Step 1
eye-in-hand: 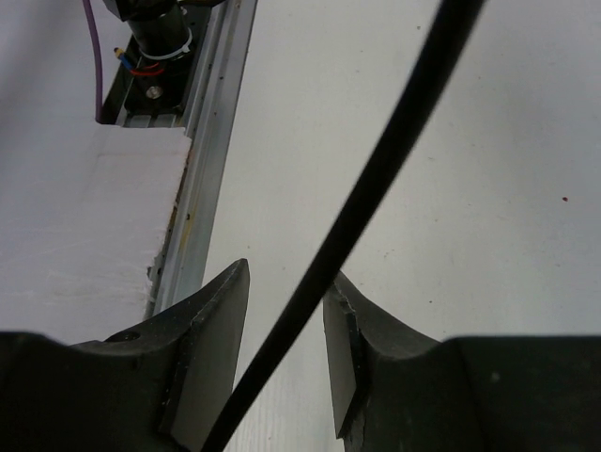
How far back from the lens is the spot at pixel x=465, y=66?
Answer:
40.5 centimetres
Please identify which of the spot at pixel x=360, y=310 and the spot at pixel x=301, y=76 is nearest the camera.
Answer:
The spot at pixel x=360, y=310
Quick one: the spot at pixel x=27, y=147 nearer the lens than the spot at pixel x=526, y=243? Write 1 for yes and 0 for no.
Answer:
0
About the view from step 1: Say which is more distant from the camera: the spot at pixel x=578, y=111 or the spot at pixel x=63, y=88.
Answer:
The spot at pixel x=63, y=88
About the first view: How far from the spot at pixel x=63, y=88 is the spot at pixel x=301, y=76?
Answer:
29.8 centimetres
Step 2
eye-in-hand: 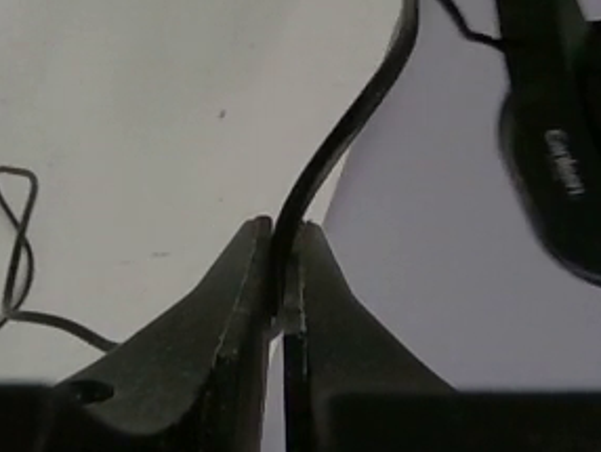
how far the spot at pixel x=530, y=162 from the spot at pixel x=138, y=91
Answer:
32.6 centimetres
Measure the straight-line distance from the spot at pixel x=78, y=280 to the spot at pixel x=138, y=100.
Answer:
12.5 centimetres
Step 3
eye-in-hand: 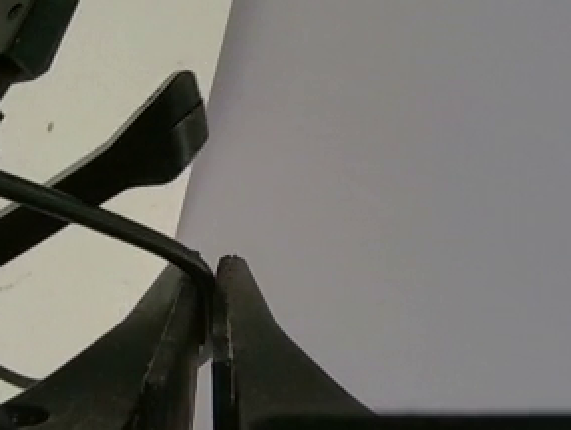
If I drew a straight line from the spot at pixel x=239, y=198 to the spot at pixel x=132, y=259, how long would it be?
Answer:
11.6 centimetres
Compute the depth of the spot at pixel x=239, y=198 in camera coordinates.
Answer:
71.5 centimetres
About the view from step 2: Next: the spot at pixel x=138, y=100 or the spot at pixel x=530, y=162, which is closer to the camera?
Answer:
The spot at pixel x=530, y=162
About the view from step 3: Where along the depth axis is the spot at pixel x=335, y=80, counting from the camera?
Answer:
67.5 centimetres
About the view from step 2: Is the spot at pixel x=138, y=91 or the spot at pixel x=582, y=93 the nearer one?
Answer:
The spot at pixel x=582, y=93
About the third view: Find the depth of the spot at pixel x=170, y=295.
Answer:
11.8 centimetres
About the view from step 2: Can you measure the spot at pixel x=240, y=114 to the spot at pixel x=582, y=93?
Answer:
40.7 centimetres
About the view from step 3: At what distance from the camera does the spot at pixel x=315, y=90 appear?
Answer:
68.2 centimetres
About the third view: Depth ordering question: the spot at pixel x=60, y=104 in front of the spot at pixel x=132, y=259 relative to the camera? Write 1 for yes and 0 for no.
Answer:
1
